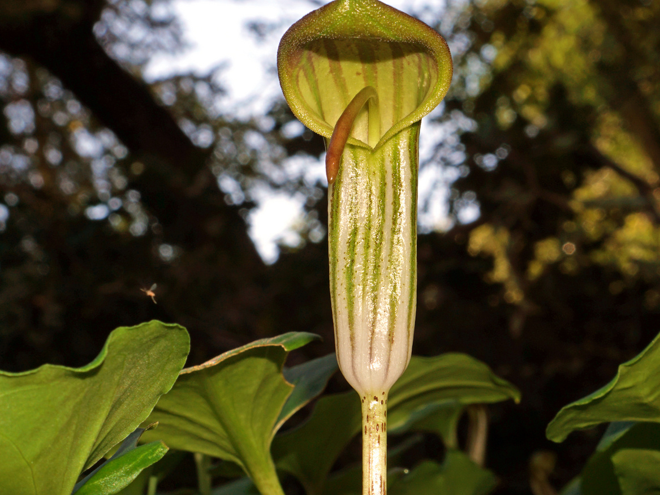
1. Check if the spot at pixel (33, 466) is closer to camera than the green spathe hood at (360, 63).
Yes.
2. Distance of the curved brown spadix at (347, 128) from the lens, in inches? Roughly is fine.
Looks like 4 in.
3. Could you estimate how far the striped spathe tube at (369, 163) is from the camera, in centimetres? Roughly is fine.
About 11 cm.
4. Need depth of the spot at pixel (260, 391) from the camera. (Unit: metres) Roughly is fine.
0.12 m, roughly.
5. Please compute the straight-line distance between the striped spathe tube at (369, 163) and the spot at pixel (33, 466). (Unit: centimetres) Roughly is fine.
Looks like 5 cm.
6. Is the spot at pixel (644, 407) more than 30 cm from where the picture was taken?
No.
